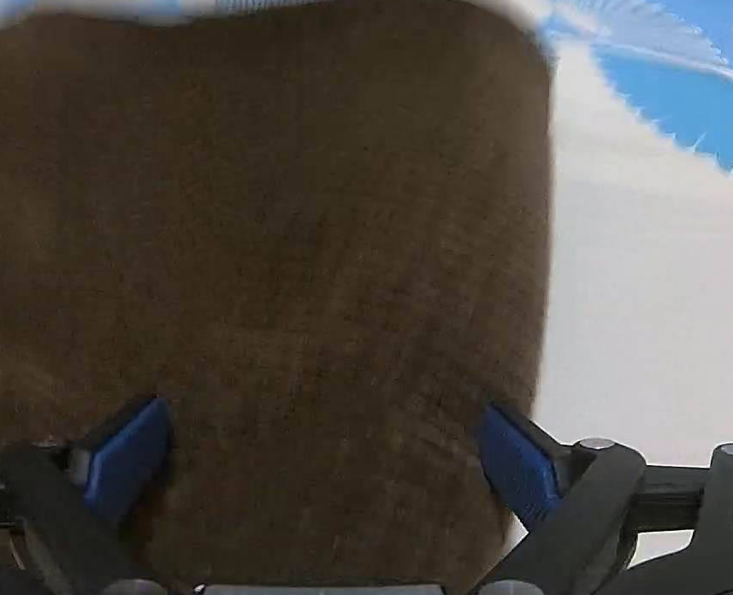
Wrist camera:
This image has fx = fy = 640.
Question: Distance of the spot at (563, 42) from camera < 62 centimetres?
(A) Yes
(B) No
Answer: (A) Yes

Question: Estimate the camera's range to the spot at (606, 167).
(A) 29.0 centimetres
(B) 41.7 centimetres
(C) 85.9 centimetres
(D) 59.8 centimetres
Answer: (A) 29.0 centimetres

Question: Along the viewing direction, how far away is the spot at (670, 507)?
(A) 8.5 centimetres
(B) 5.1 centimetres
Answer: (A) 8.5 centimetres

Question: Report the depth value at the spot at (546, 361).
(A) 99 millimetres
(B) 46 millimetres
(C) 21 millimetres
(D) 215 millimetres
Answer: (D) 215 millimetres

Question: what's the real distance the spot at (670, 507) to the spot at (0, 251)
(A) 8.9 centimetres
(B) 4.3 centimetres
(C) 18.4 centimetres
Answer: (C) 18.4 centimetres

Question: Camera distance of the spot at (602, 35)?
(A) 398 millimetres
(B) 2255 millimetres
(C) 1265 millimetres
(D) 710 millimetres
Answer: (A) 398 millimetres

